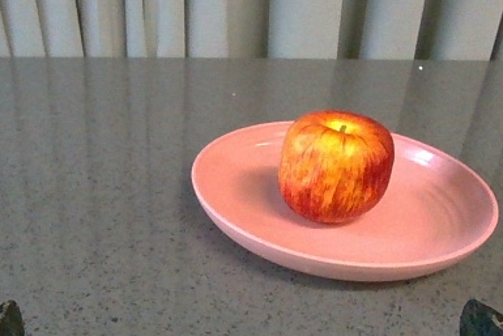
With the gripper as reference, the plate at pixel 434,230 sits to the right.
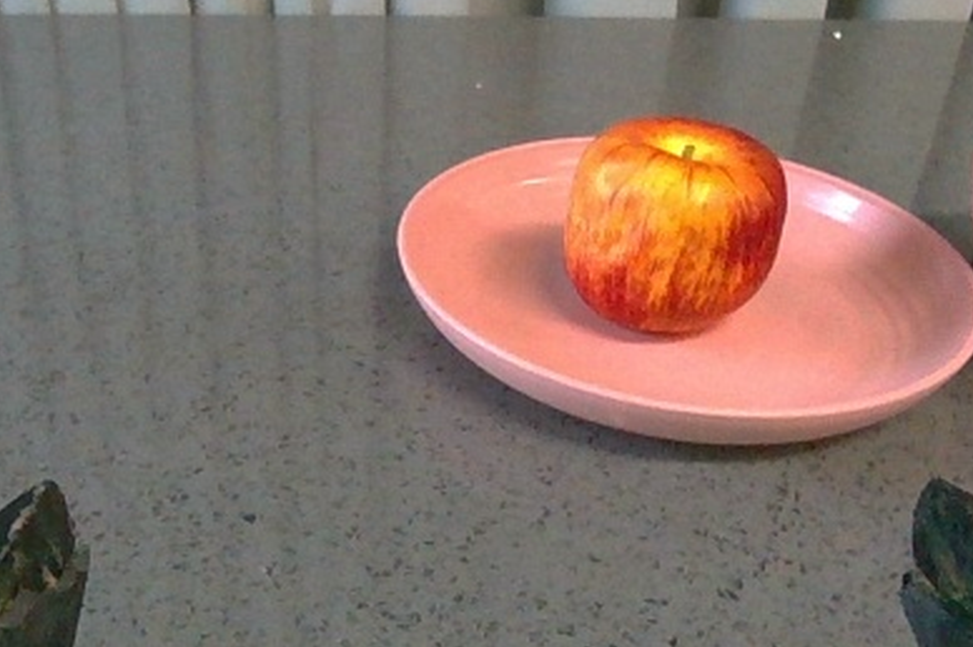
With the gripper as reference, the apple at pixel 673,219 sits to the right.
